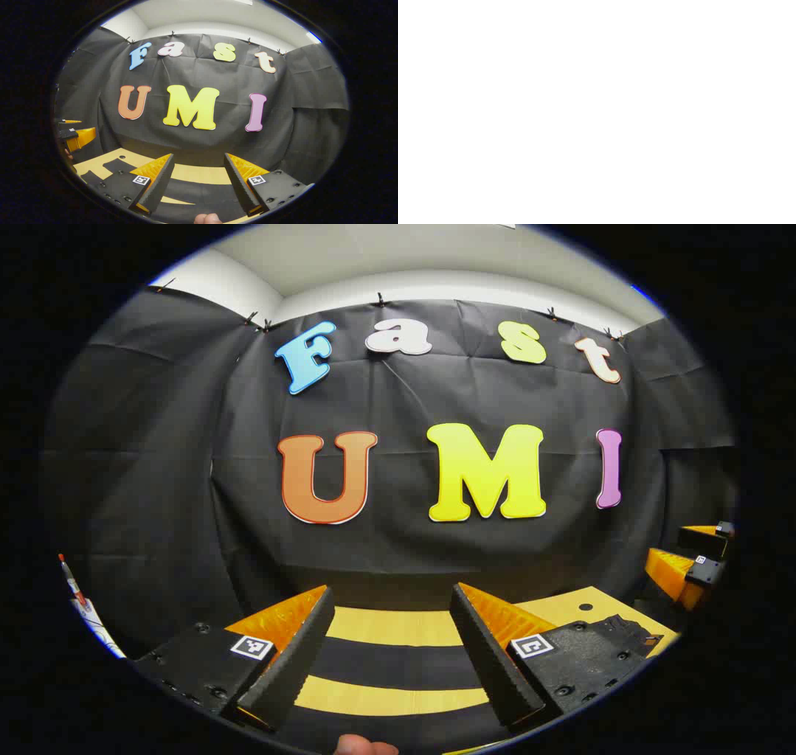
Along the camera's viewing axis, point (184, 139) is 63.7 cm out.
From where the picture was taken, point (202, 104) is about 64.4 cm away.
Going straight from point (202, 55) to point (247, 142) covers 85.6 cm.
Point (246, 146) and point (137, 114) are 87.3 cm apart.
